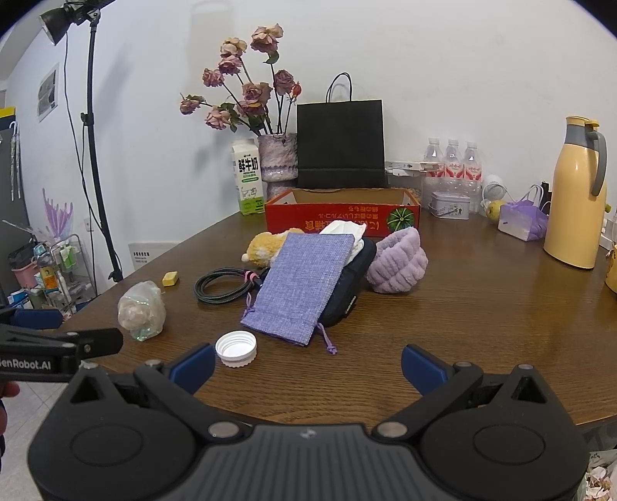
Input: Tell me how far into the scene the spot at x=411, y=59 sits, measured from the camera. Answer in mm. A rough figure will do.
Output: 652 millimetres.
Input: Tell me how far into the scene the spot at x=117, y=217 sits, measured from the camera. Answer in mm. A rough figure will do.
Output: 1245 millimetres.
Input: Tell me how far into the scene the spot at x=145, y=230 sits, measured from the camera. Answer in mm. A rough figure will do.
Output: 1222 millimetres.
